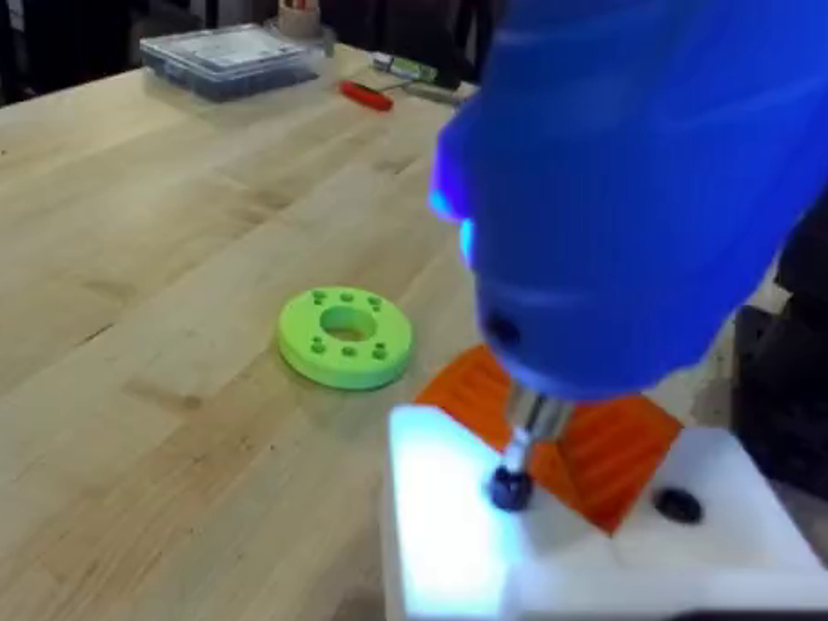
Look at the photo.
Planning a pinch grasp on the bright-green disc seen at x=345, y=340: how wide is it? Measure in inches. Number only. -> 3.5
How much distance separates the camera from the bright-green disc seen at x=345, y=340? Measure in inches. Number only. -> 17.4
